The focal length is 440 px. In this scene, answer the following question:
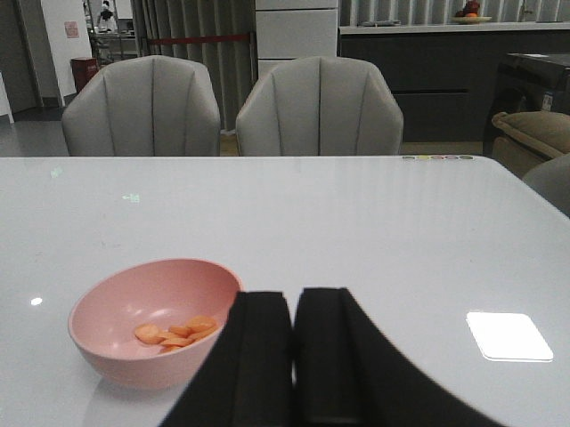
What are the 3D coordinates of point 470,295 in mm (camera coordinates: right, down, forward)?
(190, 94, 447)

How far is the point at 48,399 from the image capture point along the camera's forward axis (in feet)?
1.102

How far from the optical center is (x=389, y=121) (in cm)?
116.1

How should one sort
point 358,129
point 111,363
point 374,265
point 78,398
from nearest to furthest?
1. point 111,363
2. point 78,398
3. point 374,265
4. point 358,129

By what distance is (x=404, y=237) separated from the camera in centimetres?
56.7

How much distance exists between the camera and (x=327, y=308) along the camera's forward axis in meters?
0.106

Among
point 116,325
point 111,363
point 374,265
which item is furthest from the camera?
point 374,265

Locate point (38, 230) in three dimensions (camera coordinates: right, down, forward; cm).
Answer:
(-33.8, 3.9, 61.3)

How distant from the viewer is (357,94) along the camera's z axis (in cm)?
123.0

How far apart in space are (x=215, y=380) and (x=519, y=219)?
24.79 inches

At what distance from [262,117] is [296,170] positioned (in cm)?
45.5

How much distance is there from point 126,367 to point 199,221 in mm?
348

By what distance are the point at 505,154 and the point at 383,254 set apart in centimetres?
111.2

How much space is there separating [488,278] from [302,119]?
2.896 ft

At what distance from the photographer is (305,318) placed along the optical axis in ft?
0.335

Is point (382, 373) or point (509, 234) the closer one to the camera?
point (382, 373)

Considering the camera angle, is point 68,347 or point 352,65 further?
point 352,65

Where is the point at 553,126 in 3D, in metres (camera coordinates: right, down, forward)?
(0.781, -0.220, 1.276)

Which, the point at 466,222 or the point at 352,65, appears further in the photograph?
the point at 352,65

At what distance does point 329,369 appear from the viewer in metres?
0.085

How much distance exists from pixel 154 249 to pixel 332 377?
50.2 cm

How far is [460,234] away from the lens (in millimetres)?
571

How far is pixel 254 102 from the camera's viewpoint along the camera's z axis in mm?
1223
